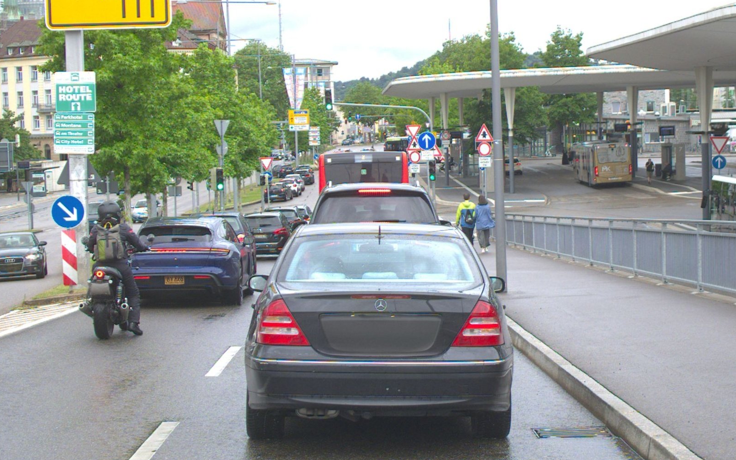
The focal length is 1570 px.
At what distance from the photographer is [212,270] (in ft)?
77.5

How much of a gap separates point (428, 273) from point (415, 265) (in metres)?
0.44

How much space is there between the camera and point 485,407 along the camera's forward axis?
9138 mm

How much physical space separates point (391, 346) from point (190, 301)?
48.2ft

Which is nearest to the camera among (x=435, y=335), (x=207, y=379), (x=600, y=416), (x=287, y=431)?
(x=435, y=335)

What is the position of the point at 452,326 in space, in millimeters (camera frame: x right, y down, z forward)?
(494, 561, 9187)

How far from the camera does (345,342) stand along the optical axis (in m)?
8.93

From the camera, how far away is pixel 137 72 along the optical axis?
38.8 metres

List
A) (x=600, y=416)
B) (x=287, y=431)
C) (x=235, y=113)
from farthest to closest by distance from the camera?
(x=235, y=113)
(x=600, y=416)
(x=287, y=431)

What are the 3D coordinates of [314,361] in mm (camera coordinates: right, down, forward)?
(-311, 764, 9175)

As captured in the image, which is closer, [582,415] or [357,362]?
[357,362]

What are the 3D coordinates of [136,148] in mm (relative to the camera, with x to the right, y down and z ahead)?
(-5782, -2022, 39350)

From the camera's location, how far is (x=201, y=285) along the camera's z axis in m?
23.3

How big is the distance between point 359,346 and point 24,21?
21.1 m

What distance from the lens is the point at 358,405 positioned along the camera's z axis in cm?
917

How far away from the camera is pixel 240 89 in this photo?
68325 mm

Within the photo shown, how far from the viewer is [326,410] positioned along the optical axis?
9.25 metres

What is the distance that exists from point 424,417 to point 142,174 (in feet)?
132

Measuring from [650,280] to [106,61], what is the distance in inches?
727

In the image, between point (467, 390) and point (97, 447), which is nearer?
point (467, 390)

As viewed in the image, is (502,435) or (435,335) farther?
(502,435)

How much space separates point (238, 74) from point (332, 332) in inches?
2363

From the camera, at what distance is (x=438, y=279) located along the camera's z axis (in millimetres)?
9780
